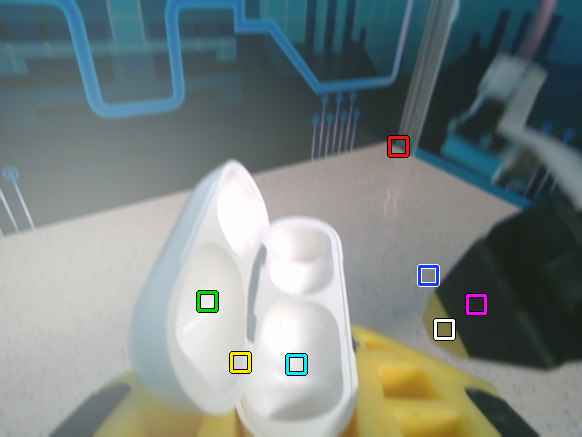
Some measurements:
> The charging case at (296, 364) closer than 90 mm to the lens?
Yes.
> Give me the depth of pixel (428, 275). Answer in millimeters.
476 mm.
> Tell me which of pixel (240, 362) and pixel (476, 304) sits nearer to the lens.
Pixel (240, 362).
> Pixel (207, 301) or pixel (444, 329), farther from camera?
Pixel (444, 329).
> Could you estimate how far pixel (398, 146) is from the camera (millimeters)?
877 mm.
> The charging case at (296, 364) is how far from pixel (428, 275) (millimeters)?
452 mm.
